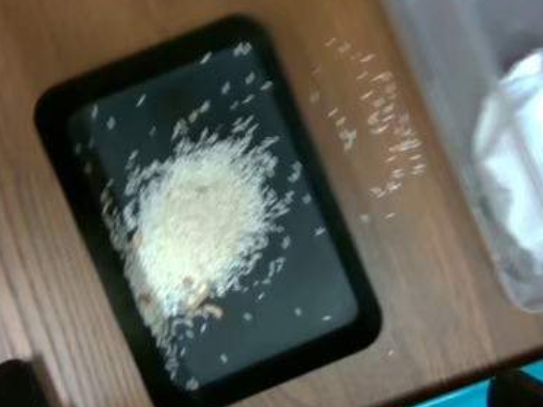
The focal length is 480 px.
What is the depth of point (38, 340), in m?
0.389
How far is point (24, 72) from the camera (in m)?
0.384
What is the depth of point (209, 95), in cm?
38.5
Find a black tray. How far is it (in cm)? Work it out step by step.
Position in the image: (286, 330)
Endpoints: (140, 53), (276, 383)
Size in pixels = √((276 - 140)² + (383 - 53)²) = 357 px
Physical size ≈ 28.1 cm
Distance from the camera = focal length × physical size / size in pixels = 480 × 28.1 / 357 = 37.8 cm
